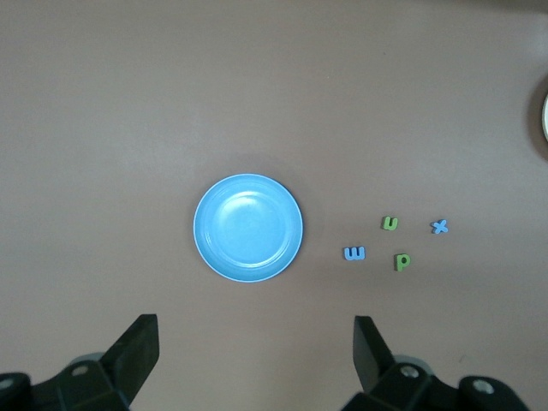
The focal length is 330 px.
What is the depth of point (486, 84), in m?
0.604
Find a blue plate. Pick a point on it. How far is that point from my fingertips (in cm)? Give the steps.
Where the fingertips would meet: at (255, 334), depth ≈ 16.4 cm
Blue plate: at (248, 218), depth ≈ 62.2 cm
Ahead = object depth − fingertip depth = 62.2 − 16.4 = 45.8 cm
Right of the fingertips ≈ -4.2 cm
Down from the fingertips ≈ -4.4 cm
Straight-line distance = √(ahead² + right² + down²) = √(45.8² + (-4.2)² + (-4.4)²) = 46.2 cm
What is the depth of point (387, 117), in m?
0.611
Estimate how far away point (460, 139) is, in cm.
61.3
